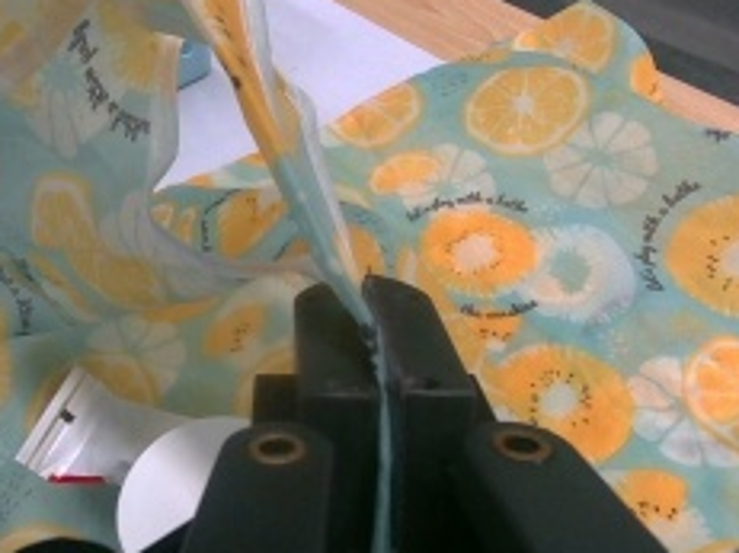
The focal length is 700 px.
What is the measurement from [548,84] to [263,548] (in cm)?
29.6

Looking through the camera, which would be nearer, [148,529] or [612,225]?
[148,529]

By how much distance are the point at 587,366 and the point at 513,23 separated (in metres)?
0.268

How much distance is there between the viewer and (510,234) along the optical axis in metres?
0.294

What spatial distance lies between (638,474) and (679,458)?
15 mm

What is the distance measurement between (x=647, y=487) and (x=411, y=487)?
6.73 inches

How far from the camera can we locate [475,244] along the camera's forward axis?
0.959ft

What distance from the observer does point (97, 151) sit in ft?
0.526

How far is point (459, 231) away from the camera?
0.297 metres

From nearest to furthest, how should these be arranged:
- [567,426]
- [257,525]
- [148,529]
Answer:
1. [257,525]
2. [148,529]
3. [567,426]

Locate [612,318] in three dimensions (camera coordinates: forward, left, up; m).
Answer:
(0.266, -0.088, -0.016)

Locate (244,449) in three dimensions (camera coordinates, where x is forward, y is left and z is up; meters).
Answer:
(0.071, 0.013, -0.018)

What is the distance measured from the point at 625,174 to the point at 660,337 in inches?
2.82

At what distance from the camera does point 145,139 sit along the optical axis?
156 mm

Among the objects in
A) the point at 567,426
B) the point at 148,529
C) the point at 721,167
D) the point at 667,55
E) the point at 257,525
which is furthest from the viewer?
the point at 667,55

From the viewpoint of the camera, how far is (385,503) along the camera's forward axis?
0.082 meters

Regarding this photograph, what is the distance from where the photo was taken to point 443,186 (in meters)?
0.311

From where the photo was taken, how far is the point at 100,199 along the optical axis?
170mm

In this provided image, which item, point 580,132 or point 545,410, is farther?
point 580,132

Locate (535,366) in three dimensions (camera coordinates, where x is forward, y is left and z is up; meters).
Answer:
(0.254, -0.058, -0.032)

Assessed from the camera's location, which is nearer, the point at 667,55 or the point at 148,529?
the point at 148,529

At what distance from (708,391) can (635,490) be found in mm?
48

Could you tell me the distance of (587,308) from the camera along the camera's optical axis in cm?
26.9
